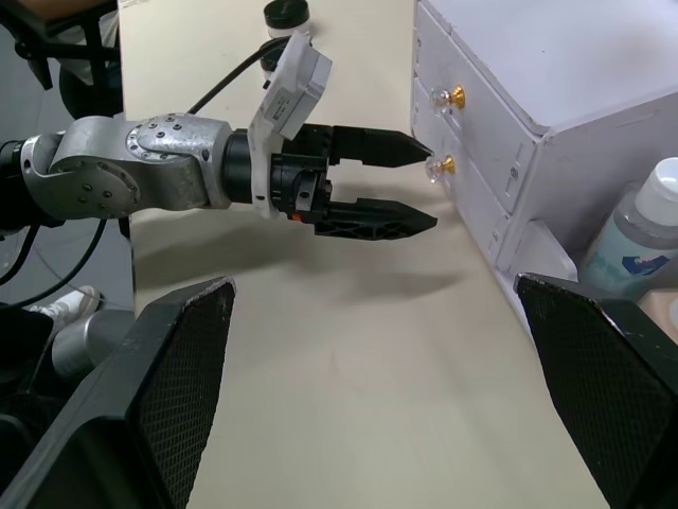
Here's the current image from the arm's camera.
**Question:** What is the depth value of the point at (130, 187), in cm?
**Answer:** 27.1

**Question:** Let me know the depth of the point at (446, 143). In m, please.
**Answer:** 0.284

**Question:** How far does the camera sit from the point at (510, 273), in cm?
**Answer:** 25.9

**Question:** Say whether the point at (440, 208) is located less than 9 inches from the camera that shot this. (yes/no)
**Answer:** No

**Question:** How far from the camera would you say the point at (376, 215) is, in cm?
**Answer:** 25.5

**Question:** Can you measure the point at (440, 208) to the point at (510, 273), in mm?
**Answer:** 80

